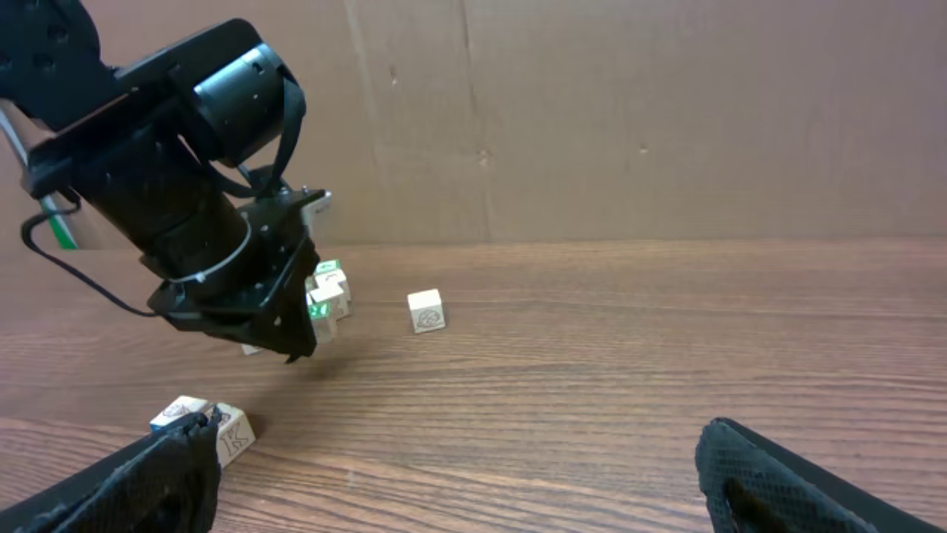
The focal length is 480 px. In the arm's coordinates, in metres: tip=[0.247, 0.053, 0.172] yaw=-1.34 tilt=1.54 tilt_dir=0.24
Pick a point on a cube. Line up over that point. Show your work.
Cube: pixel (425, 305)
Going straight down, the gripper lands: below the image
Offset right in the image ≈ -0.064 m
Offset up in the image ≈ 0.326 m
Image right, in the arm's axes = (cos(yaw), sin(yaw)) = (cos(-1.34), sin(-1.34)) = (0.229, -0.973)
Image up, in the arm's axes = (-sin(yaw), cos(yaw)) = (0.973, 0.229)
Move = offset right × image right + offset up × image up = -0.064 × (0.229, -0.973) + 0.326 × (0.973, 0.229) = (0.303, 0.137) m
Target = tip + move = (0.247, 0.053) + (0.303, 0.137) = (0.550, 0.190) m
Length of the move = √(0.303² + 0.137²) = 0.333 m
Already lined up (within 0.02 m)? 0.333 ≥ 0.02, so no
